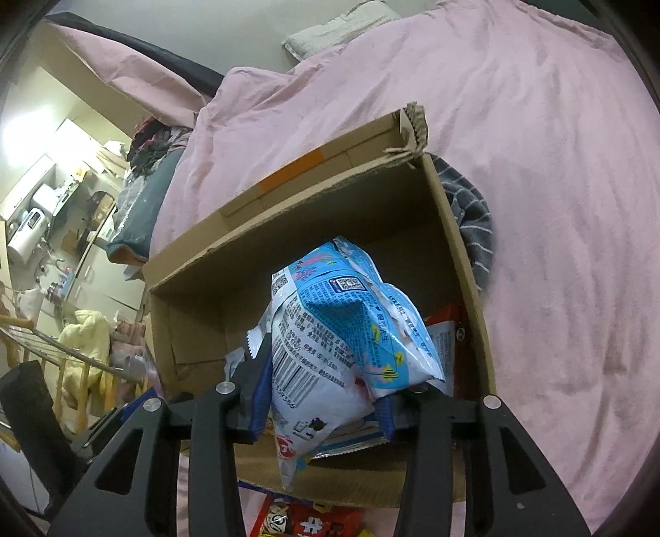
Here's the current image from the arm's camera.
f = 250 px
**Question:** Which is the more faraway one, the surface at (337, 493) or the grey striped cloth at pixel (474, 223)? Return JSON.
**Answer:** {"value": "grey striped cloth at pixel (474, 223)"}

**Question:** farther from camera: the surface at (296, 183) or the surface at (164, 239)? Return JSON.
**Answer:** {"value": "surface at (164, 239)"}

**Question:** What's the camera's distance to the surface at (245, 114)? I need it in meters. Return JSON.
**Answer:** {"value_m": 0.690}

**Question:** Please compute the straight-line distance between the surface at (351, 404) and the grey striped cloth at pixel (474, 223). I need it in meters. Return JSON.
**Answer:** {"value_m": 0.179}

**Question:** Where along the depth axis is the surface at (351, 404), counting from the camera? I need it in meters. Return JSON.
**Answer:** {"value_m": 0.087}

